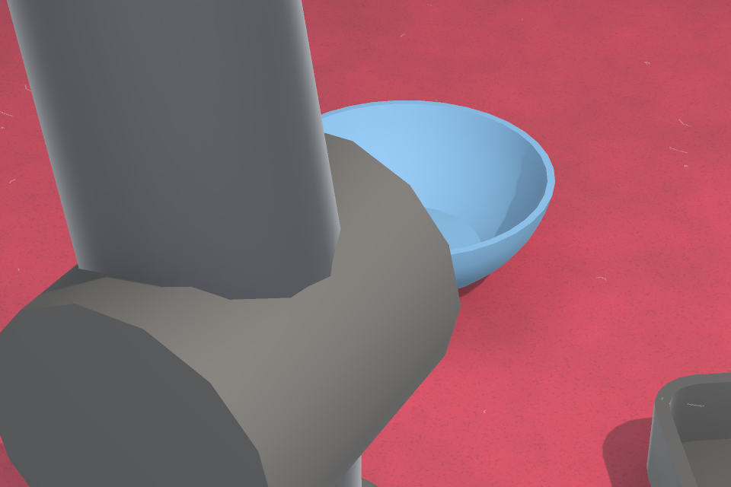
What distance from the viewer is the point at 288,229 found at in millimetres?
377

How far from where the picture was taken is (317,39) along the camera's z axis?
2.704ft

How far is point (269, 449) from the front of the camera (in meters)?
0.366

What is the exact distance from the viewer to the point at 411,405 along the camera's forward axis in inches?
23.07

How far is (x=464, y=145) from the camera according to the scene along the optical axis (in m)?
0.685

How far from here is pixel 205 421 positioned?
1.203 feet

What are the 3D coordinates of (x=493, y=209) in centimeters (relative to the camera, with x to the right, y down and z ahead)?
(5.3, -1.4, 67.1)

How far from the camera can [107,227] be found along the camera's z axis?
1.218 feet

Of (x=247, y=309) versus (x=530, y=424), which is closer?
(x=247, y=309)

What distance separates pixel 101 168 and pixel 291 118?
4.5 centimetres

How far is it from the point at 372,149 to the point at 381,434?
0.523 feet

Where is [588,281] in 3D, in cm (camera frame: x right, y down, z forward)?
(9.0, 1.5, 64.8)

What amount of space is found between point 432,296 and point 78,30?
0.127m

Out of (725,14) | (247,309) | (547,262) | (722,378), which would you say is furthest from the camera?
(725,14)

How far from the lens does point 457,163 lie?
2.253 feet

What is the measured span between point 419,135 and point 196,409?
341 mm

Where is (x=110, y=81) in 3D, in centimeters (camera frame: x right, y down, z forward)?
(-5.5, -3.5, 34.8)

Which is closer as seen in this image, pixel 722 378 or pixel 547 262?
pixel 722 378

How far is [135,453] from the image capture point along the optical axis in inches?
15.21

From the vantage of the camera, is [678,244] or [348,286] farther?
[678,244]

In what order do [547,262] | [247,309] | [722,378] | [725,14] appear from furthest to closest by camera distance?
[725,14] > [547,262] > [722,378] > [247,309]

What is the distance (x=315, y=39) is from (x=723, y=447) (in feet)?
1.146
